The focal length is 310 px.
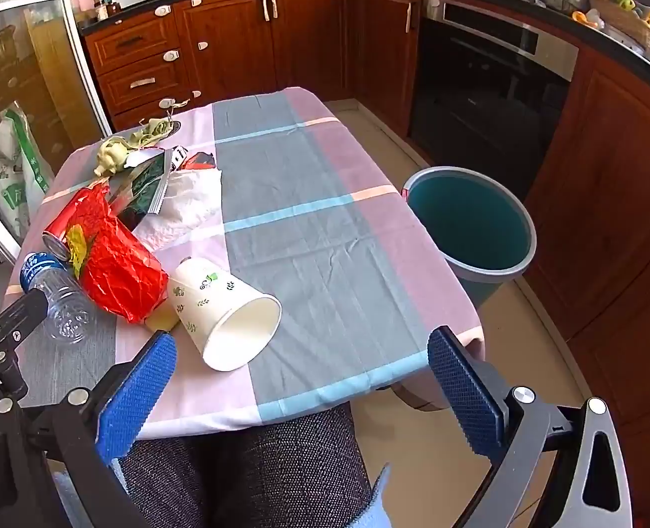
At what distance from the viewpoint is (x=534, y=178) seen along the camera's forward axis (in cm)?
63.7

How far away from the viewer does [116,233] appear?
22.4 centimetres

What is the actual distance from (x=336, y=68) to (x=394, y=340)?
4.819ft

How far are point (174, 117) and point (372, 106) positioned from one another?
1.07 m

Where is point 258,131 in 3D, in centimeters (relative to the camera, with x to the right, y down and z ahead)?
(-11.0, -22.5, 47.7)

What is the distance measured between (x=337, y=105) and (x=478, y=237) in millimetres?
1234

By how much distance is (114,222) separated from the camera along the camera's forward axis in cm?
22.7

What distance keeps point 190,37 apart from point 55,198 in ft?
3.32

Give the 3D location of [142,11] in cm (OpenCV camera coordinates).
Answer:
(-72.3, -102.3, 75.7)

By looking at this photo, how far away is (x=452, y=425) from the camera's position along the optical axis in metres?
0.63

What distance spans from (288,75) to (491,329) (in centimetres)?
135.0

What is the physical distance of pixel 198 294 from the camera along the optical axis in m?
0.21

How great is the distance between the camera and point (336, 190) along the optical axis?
0.38m

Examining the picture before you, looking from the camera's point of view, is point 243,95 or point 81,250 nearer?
point 81,250

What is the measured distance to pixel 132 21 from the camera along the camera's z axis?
77.0cm

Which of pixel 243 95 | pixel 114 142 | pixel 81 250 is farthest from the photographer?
pixel 243 95

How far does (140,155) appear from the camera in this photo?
40.9cm

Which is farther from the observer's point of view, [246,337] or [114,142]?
[114,142]

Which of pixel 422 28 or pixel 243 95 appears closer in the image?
pixel 422 28

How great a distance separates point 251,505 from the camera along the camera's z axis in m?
0.18

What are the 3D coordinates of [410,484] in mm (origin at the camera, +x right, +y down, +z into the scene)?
(205, 503, 548)

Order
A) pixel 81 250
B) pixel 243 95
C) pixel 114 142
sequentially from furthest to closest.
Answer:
pixel 243 95 > pixel 114 142 > pixel 81 250

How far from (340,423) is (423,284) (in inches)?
5.98
